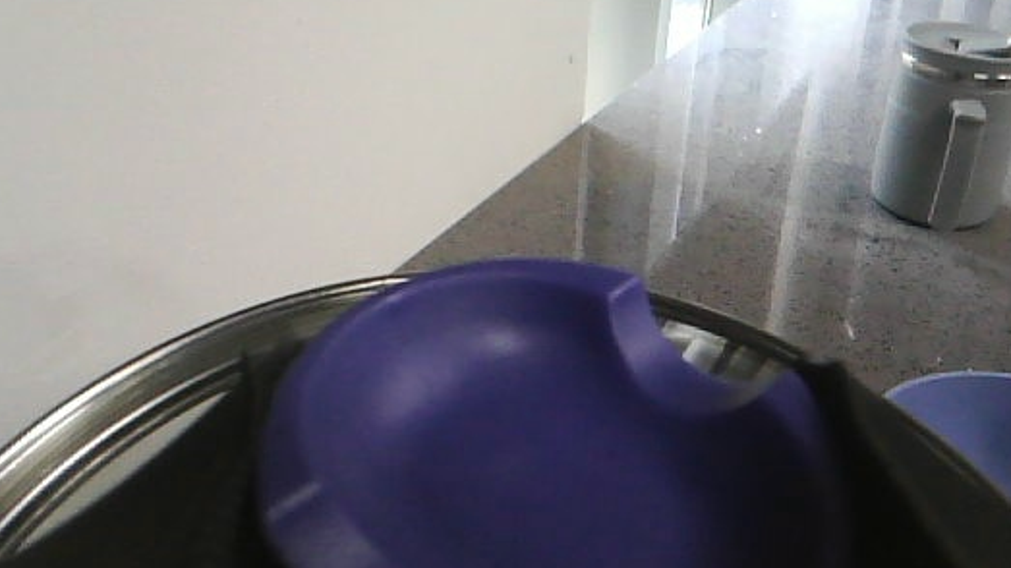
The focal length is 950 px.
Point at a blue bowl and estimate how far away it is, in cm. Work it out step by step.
Pixel: (503, 468)
Endpoints: (263, 455), (830, 455)
Size in the image = 830 - 263 = 567 px
Actual size ~ 5.1 cm
Depth = focal length * actual size / size in the image = 950 * 5.1 / 567 = 8.5 cm
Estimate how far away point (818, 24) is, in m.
1.085
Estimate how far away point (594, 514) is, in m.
0.090
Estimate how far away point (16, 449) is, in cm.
15.2
